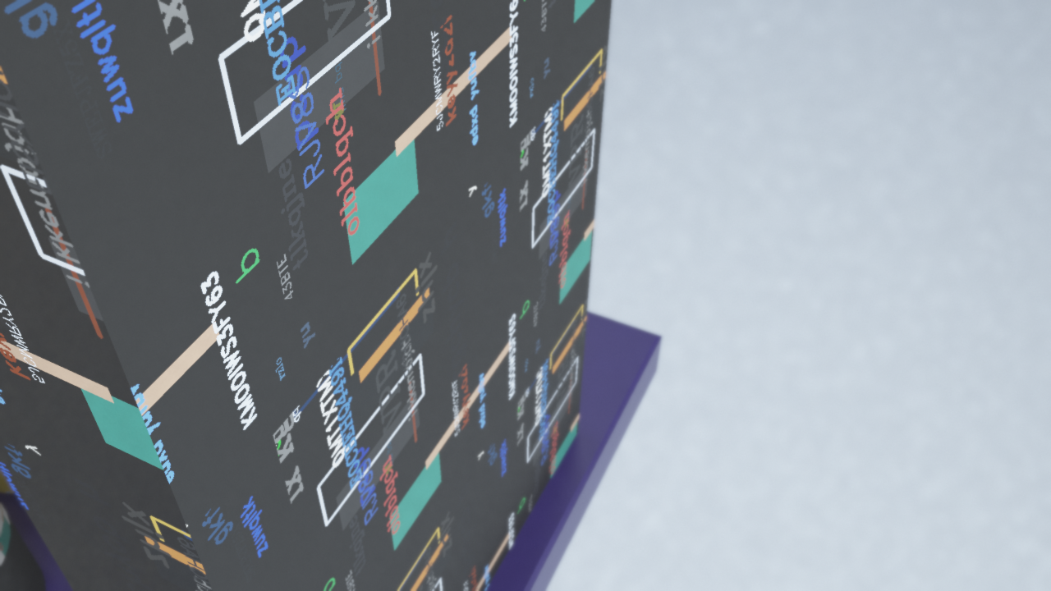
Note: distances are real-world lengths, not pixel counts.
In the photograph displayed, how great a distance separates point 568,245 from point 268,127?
0.184 m

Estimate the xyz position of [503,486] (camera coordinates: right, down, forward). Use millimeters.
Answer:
(-8, 69, 364)

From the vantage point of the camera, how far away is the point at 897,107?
216.5 centimetres

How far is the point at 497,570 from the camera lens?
0.395 metres

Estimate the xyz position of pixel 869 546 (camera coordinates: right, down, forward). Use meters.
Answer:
(0.477, 0.347, 1.399)

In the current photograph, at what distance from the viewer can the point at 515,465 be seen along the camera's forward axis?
0.369 meters

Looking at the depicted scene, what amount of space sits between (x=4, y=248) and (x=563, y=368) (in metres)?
0.261

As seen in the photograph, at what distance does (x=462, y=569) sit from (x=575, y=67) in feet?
0.575

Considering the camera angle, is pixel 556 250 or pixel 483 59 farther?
pixel 556 250

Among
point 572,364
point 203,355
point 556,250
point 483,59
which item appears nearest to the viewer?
point 203,355

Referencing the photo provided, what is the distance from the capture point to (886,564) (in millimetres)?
1379

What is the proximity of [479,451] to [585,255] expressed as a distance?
0.084 metres

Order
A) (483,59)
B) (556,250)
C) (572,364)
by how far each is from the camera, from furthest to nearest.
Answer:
(572,364) → (556,250) → (483,59)

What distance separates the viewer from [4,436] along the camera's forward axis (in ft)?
0.640

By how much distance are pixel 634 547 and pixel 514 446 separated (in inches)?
42.72

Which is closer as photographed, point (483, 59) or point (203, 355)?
point (203, 355)

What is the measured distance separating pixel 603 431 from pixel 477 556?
0.339 feet

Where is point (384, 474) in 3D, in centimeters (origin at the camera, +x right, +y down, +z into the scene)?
(-3.6, 4.6, 25.8)

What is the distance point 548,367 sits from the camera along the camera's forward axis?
0.367 m

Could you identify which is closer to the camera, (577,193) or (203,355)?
(203,355)

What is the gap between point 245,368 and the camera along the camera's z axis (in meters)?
0.182

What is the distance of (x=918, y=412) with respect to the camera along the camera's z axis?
1569 millimetres

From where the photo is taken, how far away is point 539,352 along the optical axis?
0.349 meters
